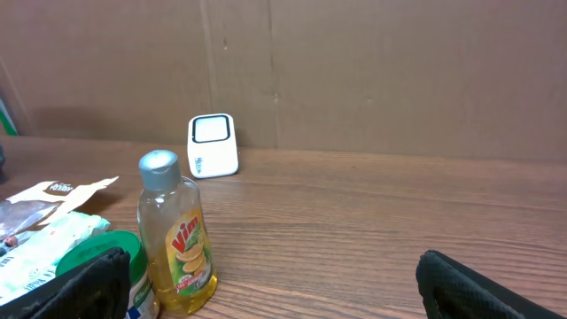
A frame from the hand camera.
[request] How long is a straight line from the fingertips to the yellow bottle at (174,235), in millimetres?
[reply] 182mm
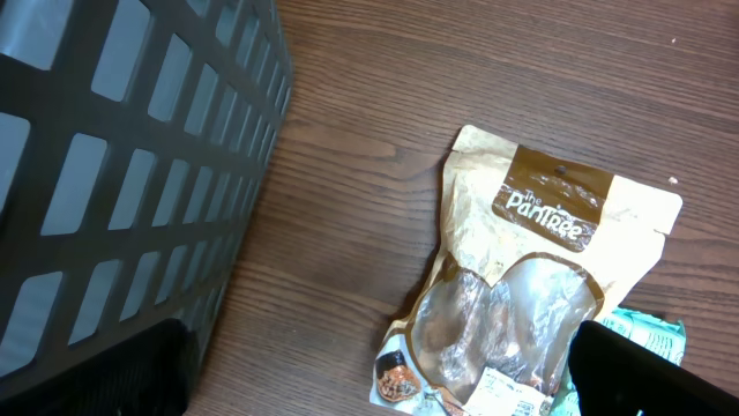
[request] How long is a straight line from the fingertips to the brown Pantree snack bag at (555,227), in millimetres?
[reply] 212mm
